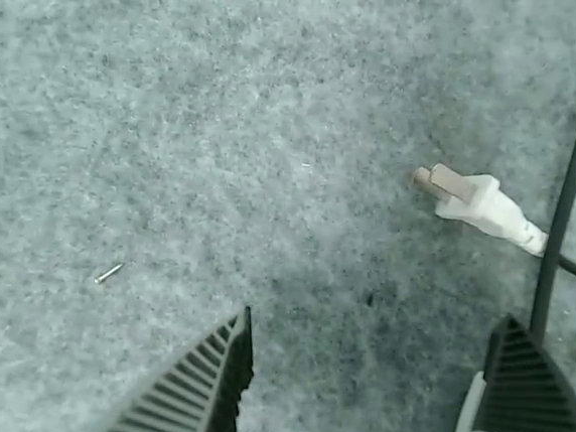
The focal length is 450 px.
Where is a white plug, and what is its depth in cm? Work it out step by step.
Location: (473, 197)
Opposite edges: (413, 174), (533, 223)
Size in pixels = √((533 − 413)² + (223 − 174)²) = 130 px
Real size ≈ 4.1 cm
Depth = focal length × real size / size in pixels = 450 × 4.1 / 130 = 14.2 cm
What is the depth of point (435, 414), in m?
0.152
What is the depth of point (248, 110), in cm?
15.6
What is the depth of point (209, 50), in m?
0.157
